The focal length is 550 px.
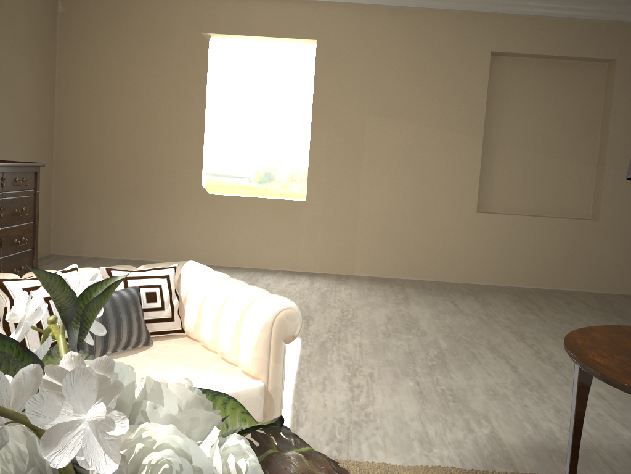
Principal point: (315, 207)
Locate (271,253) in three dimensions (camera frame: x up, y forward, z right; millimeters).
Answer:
(-390, 4664, -377)

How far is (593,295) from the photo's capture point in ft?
14.7

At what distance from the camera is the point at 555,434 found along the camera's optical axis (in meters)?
1.99

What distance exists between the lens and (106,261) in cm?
453

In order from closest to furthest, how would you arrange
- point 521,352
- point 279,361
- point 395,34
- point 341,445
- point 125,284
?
point 279,361 → point 125,284 → point 341,445 → point 521,352 → point 395,34

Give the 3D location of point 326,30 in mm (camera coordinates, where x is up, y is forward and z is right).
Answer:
(1462, 4510, 94)

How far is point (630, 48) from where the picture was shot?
448 cm

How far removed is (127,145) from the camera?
4.62m

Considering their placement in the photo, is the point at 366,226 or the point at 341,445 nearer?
the point at 341,445

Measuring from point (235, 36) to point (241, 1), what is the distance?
0.91 ft

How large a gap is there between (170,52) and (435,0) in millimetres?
2222

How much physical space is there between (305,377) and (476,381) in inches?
30.5

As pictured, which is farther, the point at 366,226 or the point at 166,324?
the point at 366,226

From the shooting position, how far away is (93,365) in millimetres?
408

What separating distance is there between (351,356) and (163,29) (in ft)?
10.6

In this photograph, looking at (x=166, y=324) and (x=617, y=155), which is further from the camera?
(x=617, y=155)

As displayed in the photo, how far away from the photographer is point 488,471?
66.5 inches

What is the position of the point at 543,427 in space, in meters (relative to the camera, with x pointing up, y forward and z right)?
(-0.82, 2.04, 0.85)

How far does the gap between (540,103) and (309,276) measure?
2461 millimetres

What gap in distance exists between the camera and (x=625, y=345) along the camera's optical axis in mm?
1422

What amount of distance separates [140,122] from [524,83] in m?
3.28

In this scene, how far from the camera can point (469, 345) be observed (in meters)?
2.97

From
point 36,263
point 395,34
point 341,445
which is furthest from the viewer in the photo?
point 395,34
